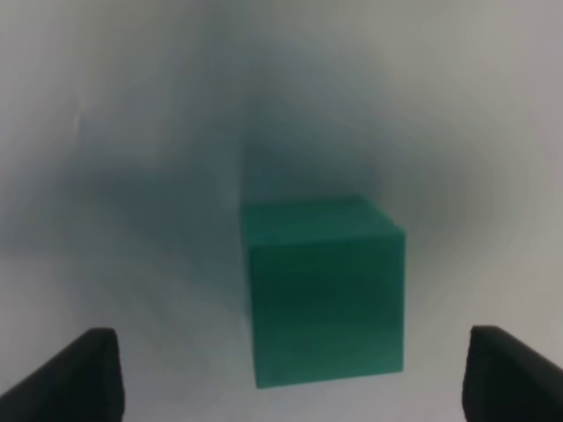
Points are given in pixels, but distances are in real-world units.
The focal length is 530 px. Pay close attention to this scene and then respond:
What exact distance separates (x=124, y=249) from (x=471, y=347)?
0.11 metres

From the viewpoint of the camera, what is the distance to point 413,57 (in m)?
0.17

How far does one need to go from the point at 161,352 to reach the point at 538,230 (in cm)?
14.1

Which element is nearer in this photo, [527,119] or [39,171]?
[39,171]

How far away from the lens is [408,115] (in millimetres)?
174

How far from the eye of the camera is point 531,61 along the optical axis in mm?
176

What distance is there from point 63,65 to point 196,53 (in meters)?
0.04

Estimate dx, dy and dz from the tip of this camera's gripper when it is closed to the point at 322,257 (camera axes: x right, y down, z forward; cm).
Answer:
(0.6, -1.9, 0.9)

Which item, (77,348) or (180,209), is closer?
(77,348)

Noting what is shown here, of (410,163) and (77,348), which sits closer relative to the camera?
(77,348)

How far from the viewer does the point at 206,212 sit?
17.2 cm

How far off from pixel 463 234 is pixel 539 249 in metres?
0.03

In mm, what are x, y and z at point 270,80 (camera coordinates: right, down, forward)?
(-5, -41, 163)

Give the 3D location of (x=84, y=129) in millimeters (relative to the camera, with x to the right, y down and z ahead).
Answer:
(-60, -25, 158)

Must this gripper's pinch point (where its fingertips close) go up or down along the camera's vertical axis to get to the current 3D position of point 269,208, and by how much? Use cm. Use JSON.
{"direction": "up", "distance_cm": 3.2}

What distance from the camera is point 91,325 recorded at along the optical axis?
17.6 cm

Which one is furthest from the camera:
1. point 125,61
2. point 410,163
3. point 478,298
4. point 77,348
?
point 478,298

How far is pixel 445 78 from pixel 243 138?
68 mm

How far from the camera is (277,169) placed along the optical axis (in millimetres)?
172

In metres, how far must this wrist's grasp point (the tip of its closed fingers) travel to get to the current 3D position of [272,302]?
0.01

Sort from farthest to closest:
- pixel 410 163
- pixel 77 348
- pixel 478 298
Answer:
pixel 478 298
pixel 410 163
pixel 77 348

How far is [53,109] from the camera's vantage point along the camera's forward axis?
155 millimetres

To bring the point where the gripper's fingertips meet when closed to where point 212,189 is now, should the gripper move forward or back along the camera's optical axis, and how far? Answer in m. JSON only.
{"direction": "forward", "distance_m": 0.046}

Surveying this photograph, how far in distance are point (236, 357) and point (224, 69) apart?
0.323 ft

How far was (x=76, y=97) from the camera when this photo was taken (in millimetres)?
155

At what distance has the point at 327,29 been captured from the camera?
16.2 centimetres

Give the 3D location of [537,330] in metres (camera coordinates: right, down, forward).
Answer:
(0.097, 0.045, 0.208)
